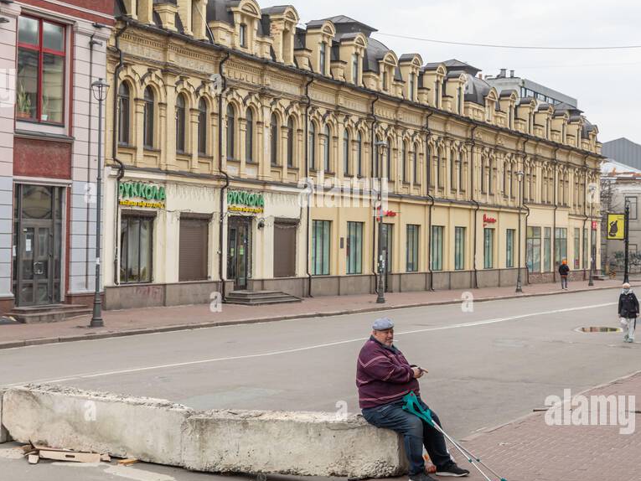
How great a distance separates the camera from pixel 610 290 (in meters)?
59.9

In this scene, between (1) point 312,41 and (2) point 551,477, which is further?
(1) point 312,41

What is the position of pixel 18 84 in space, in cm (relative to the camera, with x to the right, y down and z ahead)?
(-873, -452, 2842)

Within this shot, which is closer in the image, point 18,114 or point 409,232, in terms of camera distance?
point 18,114

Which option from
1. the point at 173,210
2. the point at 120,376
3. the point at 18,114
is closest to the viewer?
the point at 120,376

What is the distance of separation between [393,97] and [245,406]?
123ft

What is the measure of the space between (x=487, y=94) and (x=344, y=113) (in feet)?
63.3

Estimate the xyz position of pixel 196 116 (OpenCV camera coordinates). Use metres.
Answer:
(-4.63, -4.62, 36.64)

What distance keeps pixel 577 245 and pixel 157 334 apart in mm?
54406

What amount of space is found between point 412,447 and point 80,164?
76.1 ft

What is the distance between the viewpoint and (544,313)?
35.9 m

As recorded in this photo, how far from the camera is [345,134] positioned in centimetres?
4654

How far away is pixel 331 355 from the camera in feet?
68.3

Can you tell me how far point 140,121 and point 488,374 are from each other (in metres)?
19.4

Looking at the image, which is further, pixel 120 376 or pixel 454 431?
pixel 120 376

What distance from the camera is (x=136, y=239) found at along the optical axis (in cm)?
3412

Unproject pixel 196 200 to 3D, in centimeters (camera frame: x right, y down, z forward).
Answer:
(-463, -149, 3667)

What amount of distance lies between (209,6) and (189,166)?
22.2 ft

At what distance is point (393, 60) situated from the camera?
5036 centimetres

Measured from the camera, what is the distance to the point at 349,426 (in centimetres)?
948

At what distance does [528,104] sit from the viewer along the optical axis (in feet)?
221

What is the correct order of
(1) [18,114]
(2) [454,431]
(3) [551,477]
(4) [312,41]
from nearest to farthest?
(3) [551,477]
(2) [454,431]
(1) [18,114]
(4) [312,41]

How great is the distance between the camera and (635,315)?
80.9ft
